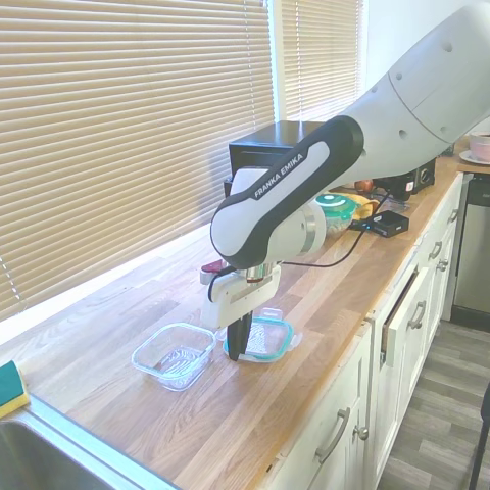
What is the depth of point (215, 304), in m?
0.624
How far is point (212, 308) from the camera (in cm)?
62.7
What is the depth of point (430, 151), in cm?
43.8
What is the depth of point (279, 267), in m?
0.763
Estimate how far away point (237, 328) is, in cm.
71.6
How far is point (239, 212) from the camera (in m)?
0.513
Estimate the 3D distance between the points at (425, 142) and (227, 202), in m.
0.255
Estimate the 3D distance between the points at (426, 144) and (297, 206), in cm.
15.5
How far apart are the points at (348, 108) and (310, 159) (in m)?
0.071
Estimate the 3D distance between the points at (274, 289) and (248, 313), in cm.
8.0
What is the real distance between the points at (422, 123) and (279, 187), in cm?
17.0
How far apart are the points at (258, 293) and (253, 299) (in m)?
0.017
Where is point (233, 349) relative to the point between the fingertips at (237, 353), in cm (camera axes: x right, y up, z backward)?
-0.6, 1.0, 0.9
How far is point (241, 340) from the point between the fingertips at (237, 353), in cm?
3.8
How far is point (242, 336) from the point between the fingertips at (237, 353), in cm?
4.5
